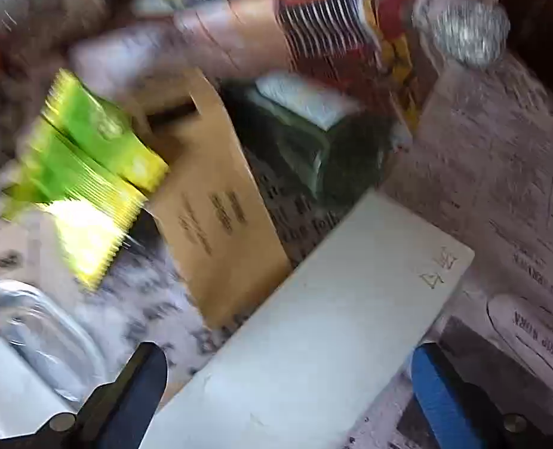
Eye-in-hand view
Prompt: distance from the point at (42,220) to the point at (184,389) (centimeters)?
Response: The distance is about 10.4 centimeters.

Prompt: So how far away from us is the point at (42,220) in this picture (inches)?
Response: Maybe 5.8 inches.

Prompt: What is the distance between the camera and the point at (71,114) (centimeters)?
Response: About 13.6 centimeters from the camera.

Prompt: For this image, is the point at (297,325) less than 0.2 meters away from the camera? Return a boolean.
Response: true

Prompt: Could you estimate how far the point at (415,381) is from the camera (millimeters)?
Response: Roughly 101 millimeters from the viewpoint.

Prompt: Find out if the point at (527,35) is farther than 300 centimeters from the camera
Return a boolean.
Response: false

